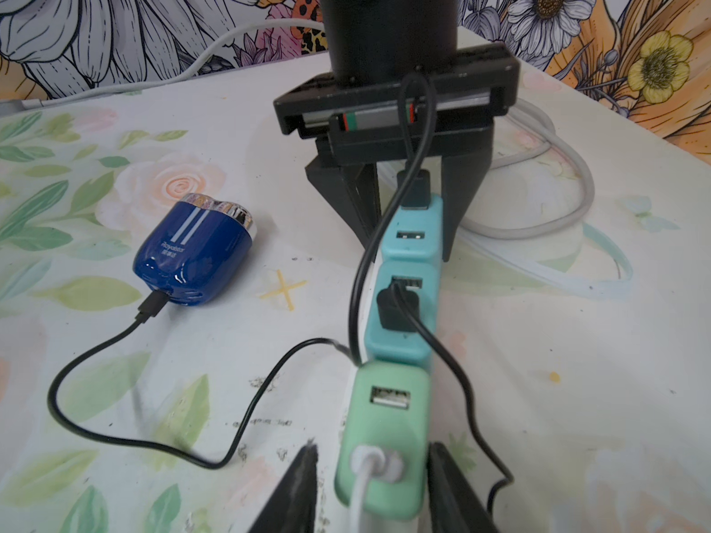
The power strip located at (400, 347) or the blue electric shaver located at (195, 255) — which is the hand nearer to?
That would be the power strip.
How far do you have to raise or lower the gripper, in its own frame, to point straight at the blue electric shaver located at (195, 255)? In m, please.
Move 0.022 m up.
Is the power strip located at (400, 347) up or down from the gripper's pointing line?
Move the gripper up.
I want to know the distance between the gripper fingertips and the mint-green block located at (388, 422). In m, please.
That's about 0.014 m.
